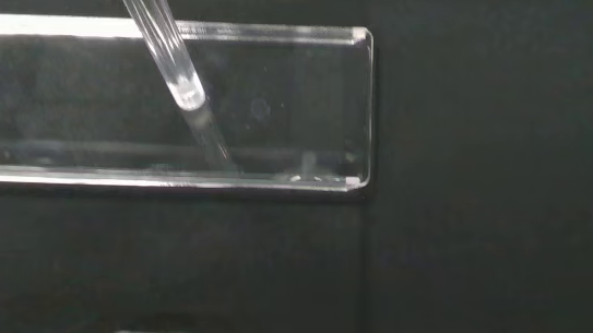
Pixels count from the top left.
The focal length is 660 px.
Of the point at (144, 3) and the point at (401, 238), the point at (401, 238) is lower.
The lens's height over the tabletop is 33.3cm.
